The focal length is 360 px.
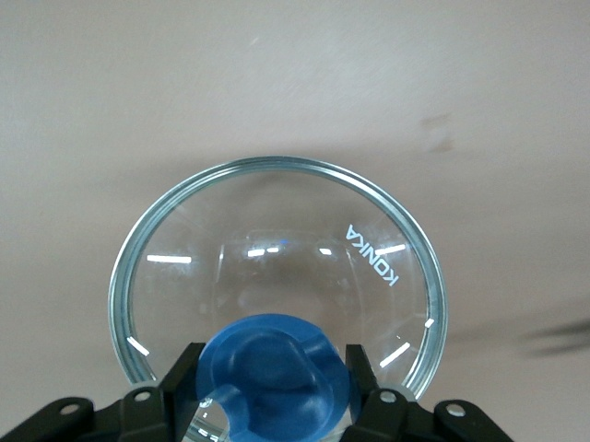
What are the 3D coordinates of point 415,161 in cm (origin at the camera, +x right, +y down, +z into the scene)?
(9.8, -5.3, 29.8)

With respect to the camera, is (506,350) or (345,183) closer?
(345,183)

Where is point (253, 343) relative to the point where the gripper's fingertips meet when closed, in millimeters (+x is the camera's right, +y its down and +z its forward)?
(-6, -17, -29)

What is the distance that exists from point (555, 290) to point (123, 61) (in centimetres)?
42.5

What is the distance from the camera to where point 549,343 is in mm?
343

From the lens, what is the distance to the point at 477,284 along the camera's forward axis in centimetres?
32.7

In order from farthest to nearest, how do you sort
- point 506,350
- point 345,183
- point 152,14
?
point 506,350 > point 152,14 > point 345,183

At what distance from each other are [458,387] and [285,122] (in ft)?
1.013

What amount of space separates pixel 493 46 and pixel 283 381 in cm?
28.8

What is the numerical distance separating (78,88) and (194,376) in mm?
263

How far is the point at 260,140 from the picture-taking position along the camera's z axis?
0.971 feet

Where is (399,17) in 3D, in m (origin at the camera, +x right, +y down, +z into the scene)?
(0.078, -0.159, 0.270)

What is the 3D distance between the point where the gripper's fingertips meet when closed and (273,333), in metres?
0.035

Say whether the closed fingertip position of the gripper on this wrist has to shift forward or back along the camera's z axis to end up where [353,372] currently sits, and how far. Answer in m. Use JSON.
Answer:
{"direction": "back", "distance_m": 0.031}

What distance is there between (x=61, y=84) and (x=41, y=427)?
28.3 cm

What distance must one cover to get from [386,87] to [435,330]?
0.614 ft

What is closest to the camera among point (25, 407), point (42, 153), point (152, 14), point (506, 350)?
point (152, 14)

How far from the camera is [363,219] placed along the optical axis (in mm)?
290

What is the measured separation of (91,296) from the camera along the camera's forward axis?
1.106ft

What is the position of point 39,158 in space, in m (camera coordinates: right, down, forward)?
(-0.221, -0.057, 0.303)

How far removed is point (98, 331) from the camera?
34.7 centimetres

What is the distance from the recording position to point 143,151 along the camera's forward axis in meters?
0.300

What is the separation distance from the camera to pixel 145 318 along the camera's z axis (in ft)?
0.965

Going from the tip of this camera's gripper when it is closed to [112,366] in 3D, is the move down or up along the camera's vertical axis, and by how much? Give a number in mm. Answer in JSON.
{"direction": "down", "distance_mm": 82}

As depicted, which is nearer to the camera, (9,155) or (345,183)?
(345,183)

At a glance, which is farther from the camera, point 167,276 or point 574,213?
point 574,213

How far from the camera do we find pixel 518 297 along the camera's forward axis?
1.083 ft
